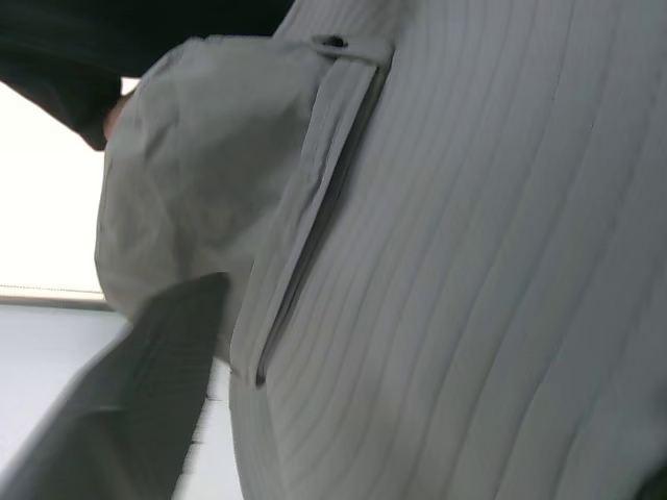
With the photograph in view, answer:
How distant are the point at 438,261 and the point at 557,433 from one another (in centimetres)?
5.2

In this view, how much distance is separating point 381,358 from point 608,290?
65 millimetres

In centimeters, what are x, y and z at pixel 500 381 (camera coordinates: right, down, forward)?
(3.5, 2.7, 8.5)

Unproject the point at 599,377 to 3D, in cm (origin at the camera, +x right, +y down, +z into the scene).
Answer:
(4.7, 2.2, 7.2)

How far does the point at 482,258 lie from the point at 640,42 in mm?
58

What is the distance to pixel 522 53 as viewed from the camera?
4.70 inches

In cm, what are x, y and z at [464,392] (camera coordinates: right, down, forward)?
(2.9, 3.2, 9.2)

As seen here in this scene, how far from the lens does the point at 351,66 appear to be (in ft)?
0.59

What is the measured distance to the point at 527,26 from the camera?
0.12m

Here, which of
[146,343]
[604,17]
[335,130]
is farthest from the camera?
[335,130]

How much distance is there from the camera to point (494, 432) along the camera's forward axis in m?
0.08

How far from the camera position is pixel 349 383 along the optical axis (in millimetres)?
136

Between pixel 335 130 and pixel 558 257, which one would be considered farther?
pixel 335 130

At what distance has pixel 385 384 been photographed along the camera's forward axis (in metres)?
0.12

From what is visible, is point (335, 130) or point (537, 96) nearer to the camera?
point (537, 96)

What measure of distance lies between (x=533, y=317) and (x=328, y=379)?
82 mm

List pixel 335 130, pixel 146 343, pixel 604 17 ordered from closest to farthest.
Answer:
pixel 146 343 → pixel 604 17 → pixel 335 130

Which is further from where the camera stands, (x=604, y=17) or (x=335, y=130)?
(x=335, y=130)

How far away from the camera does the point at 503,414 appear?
0.271 feet

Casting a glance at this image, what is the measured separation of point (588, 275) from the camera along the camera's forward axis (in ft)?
0.26

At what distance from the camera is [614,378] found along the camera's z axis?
0.232ft

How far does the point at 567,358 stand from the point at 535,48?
0.09 meters
